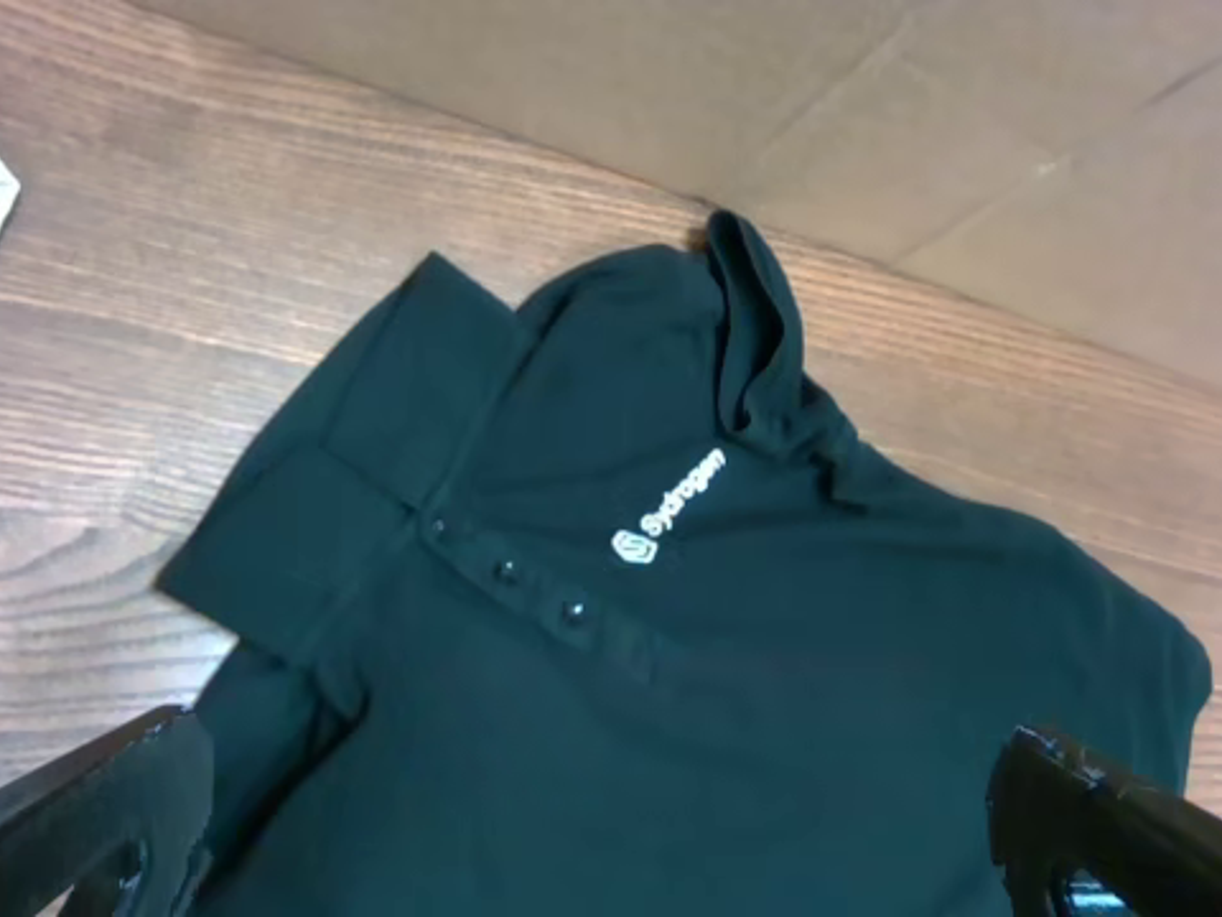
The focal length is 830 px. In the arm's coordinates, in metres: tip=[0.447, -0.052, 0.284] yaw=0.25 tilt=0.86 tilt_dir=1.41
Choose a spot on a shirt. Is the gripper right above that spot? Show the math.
Shirt: pixel (808, 666)
Spot straight below the gripper: (311, 731)
Gap right in the image ~ 0.256 m
Gap up in the image ~ 0.037 m
Image right, in the arm's axes = (cos(yaw), sin(yaw)) = (cos(0.25), sin(0.25)) = (0.969, 0.247)
Image up, in the arm's axes = (-sin(yaw), cos(yaw)) = (-0.247, 0.969)
Move = gap right * image right + gap up * image up = 0.256 * (0.969, 0.247) + 0.037 * (-0.247, 0.969) = (0.239, 0.099) m
Goal = tip + move = (0.447, -0.052) + (0.239, 0.099) = (0.686, 0.047) m
Length of the move = sqrt(0.239**2 + 0.099**2) = 0.259 m
Lined up (within 0.02 m)? 0.259 >= 0.02, so no
